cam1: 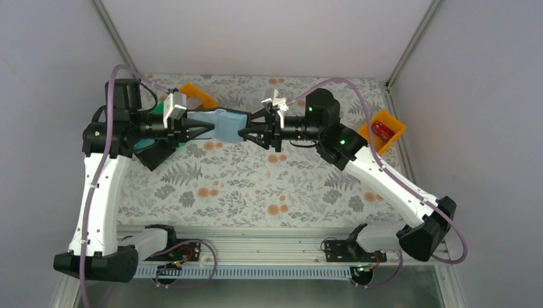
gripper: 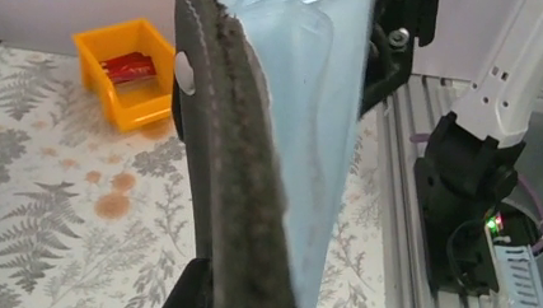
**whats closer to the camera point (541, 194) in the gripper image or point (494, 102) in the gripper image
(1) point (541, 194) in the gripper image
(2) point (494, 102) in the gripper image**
(2)

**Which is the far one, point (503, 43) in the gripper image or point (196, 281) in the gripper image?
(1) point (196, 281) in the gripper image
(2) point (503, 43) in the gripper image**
(2)

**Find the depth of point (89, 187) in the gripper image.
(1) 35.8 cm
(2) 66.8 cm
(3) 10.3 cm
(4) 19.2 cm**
(2)

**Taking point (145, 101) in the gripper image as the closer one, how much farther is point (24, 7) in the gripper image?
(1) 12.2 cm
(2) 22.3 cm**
(1)

